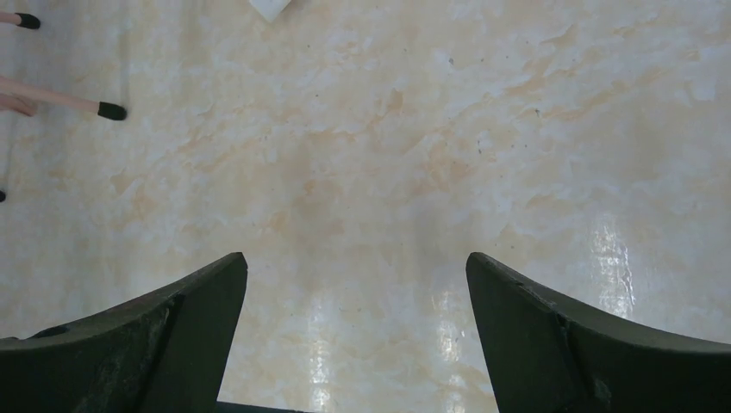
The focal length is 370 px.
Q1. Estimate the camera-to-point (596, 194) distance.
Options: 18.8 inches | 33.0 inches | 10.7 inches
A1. 10.7 inches

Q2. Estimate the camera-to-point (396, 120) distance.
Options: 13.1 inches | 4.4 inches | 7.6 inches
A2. 13.1 inches

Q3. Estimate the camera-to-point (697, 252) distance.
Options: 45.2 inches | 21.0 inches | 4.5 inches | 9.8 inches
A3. 9.8 inches

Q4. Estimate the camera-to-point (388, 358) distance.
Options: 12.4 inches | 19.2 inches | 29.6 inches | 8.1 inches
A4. 12.4 inches

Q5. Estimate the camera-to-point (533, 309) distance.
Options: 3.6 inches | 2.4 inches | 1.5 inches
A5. 3.6 inches

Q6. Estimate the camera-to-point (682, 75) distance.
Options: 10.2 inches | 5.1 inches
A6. 10.2 inches

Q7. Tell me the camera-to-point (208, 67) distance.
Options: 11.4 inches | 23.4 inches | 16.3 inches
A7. 16.3 inches

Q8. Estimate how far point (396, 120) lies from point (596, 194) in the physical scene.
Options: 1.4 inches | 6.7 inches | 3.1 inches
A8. 6.7 inches

